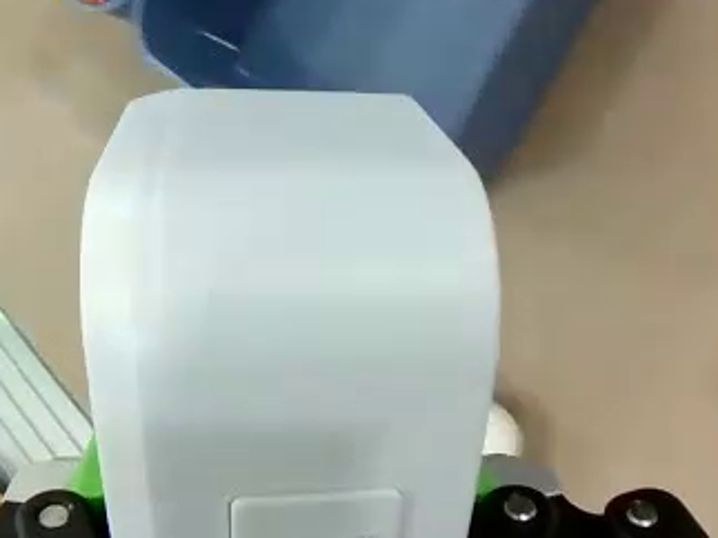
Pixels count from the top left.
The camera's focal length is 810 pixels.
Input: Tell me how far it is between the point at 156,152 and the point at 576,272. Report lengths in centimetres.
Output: 32.0 centimetres
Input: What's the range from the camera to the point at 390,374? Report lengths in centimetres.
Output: 9.5 centimetres
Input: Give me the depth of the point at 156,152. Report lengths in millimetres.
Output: 97 millimetres
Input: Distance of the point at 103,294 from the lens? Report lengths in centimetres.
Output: 8.9 centimetres
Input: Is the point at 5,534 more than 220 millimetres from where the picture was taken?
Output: nope
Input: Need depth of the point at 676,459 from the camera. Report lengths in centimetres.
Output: 35.8 centimetres
